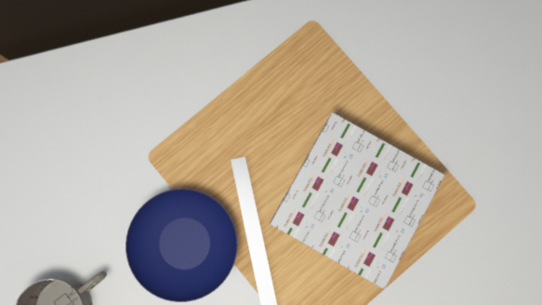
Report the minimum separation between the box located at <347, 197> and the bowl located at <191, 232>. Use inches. 2
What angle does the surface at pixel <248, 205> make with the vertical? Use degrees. 90
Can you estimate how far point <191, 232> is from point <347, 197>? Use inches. 10
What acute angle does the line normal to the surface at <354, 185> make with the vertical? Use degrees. 0
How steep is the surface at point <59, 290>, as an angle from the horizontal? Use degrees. 0
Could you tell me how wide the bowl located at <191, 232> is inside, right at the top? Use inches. 6
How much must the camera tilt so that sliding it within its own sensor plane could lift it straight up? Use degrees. 84
